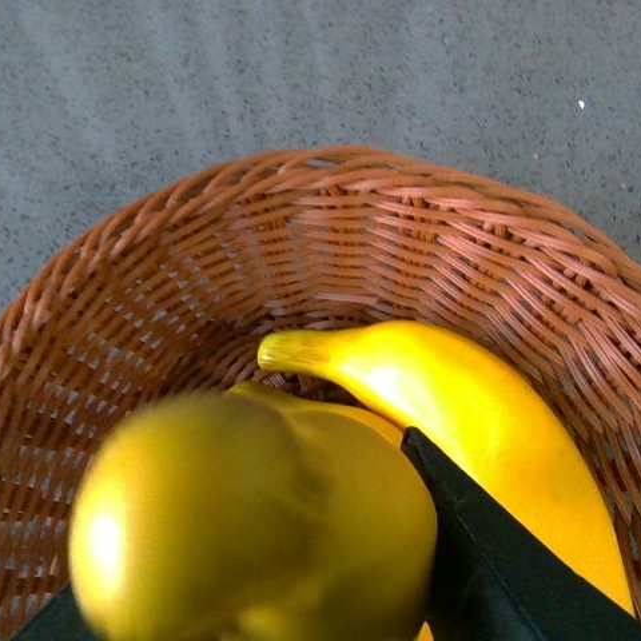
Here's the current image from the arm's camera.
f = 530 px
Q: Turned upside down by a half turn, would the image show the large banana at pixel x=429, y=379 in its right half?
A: no
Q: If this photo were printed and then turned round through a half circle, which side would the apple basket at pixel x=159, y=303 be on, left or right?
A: right
